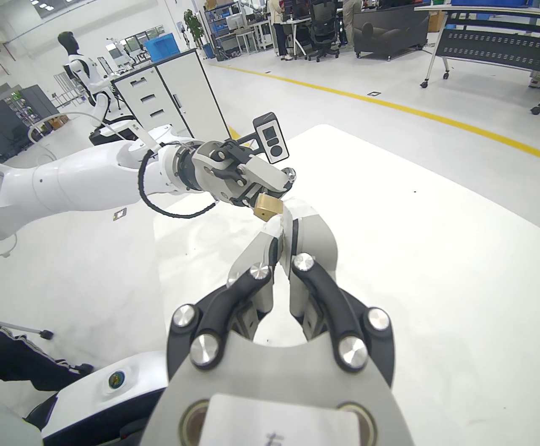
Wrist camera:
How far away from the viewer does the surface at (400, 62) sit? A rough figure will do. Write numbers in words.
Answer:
Ten feet.
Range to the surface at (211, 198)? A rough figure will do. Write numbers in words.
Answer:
Two feet.
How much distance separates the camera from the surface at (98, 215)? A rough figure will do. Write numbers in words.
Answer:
Seven feet.
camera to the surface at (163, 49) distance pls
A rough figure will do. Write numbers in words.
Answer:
Seven feet.
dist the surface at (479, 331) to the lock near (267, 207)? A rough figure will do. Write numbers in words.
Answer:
One foot.
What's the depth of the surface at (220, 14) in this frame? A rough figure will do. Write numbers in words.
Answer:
Sixteen feet.
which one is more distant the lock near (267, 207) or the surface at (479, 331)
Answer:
The surface at (479, 331).
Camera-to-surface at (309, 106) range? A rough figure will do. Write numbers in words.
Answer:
Nine feet.
